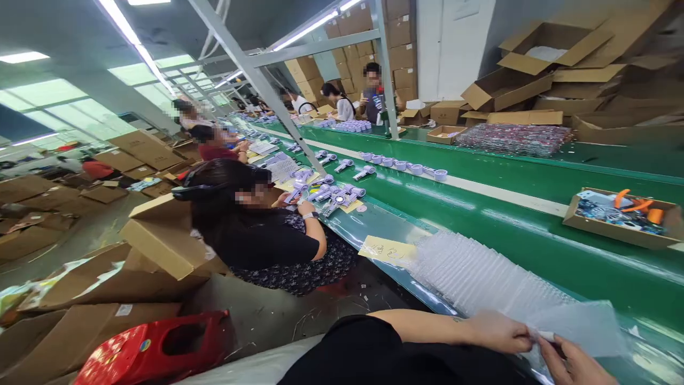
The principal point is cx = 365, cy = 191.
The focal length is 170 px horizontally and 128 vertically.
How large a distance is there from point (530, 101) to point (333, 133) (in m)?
2.494

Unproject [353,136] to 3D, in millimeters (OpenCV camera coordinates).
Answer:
(-136, -869, 1980)

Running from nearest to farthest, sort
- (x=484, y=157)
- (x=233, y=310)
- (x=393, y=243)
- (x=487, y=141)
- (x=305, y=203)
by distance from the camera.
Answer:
(x=393, y=243) → (x=305, y=203) → (x=487, y=141) → (x=484, y=157) → (x=233, y=310)

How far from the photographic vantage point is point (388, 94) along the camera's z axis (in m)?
1.111

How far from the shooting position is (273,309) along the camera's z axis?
1.220 m

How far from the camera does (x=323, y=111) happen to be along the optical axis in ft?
9.173

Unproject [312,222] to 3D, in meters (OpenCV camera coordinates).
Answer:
(-0.237, 0.183, 0.763)

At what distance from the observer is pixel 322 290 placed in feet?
3.872

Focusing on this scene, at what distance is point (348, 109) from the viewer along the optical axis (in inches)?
87.37

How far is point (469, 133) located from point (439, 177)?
52.6cm

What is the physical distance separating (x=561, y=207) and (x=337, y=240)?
991mm

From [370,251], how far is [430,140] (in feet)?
3.776

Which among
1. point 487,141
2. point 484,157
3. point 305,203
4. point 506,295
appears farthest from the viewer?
point 484,157

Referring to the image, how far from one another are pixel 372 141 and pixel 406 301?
5.543ft

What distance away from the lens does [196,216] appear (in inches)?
20.36

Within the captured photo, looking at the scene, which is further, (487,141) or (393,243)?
(487,141)

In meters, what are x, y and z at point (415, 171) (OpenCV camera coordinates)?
(0.299, -0.159, 0.995)

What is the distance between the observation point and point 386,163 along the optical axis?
1.083 m

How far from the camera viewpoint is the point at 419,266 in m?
0.531

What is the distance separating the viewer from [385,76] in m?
1.016

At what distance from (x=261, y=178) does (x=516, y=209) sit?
102.2 centimetres

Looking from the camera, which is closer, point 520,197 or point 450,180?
point 520,197
